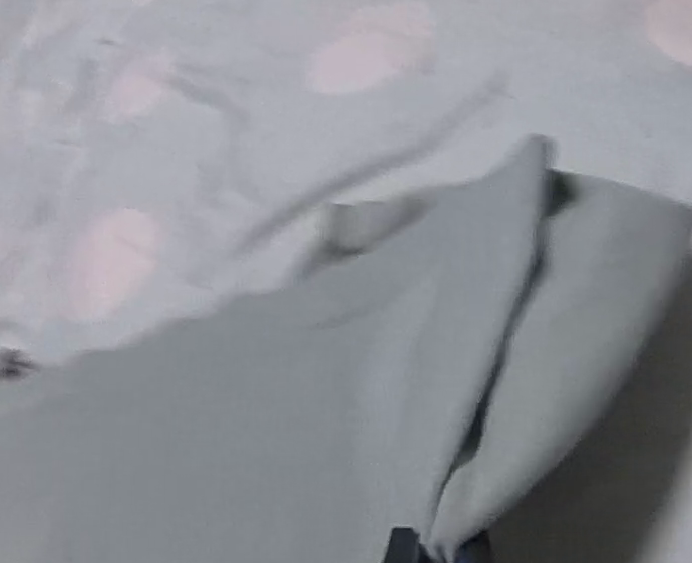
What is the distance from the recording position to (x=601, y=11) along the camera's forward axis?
12.37 inches

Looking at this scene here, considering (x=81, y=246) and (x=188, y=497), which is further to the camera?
(x=81, y=246)

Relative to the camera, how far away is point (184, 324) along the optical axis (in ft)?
1.074

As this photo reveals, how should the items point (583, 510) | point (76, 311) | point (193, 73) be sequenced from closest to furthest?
1. point (583, 510)
2. point (76, 311)
3. point (193, 73)

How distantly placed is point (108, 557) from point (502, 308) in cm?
19.3

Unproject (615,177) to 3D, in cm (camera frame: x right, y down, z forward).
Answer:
(9.9, -4.1, 26.7)

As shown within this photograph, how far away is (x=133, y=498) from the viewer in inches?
11.40

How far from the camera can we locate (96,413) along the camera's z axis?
0.325m

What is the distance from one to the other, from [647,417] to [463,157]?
139 mm

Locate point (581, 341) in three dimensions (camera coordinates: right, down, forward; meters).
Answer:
(0.056, 0.014, 0.175)

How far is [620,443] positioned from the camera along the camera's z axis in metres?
0.217

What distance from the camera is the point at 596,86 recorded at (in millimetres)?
294

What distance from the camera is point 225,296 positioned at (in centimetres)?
33.7

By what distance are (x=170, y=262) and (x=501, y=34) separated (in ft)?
0.636

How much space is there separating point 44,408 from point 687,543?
11.47 inches

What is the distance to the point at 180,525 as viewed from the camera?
26.7 cm

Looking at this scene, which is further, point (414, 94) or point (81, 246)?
point (81, 246)

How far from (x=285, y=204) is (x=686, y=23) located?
7.76 inches

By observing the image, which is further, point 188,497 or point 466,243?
point 188,497

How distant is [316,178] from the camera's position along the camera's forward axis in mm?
346

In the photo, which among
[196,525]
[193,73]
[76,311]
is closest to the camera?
[196,525]

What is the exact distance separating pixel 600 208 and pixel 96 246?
0.299 meters

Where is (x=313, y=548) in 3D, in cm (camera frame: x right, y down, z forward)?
(-1.1, 7.9, 21.6)
